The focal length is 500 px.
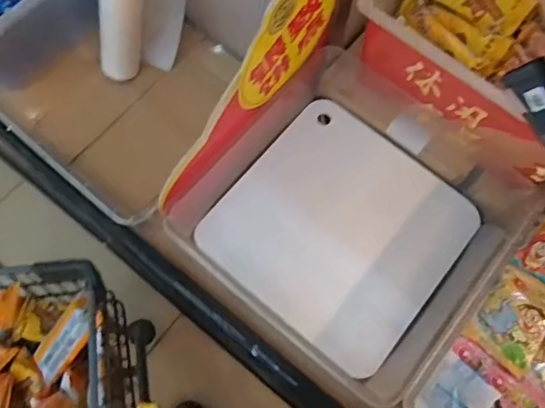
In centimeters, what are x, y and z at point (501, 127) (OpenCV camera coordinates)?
(24.2, -8.1, 53.9)

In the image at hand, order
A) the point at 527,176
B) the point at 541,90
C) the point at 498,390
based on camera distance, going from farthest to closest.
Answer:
the point at 527,176
the point at 498,390
the point at 541,90

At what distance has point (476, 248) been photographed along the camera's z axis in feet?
1.990

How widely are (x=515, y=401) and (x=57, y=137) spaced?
66.4cm

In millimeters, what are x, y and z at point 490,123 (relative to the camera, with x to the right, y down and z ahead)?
(232, -86, 542)

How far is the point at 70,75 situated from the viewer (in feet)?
2.398

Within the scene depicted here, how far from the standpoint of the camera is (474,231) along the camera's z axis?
2.059 feet

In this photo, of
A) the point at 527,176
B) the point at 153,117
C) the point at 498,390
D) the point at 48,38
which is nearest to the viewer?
the point at 498,390

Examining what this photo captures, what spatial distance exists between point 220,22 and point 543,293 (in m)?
0.535

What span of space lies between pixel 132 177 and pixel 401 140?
0.409 meters

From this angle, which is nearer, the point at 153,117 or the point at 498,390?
the point at 498,390

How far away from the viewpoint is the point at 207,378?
1.274 meters

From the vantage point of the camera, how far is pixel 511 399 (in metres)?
0.488

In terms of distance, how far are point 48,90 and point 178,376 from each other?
0.835 meters

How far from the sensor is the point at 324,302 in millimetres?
575

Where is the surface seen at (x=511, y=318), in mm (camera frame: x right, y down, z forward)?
(244, 117, 519)

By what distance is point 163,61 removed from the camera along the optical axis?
0.746 m

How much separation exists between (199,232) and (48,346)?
0.294 metres

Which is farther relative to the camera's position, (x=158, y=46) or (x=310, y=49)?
(x=158, y=46)

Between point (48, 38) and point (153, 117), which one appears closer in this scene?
point (48, 38)

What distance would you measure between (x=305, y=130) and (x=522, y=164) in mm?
254

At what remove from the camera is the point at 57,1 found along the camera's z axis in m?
0.669

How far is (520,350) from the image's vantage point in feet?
1.670
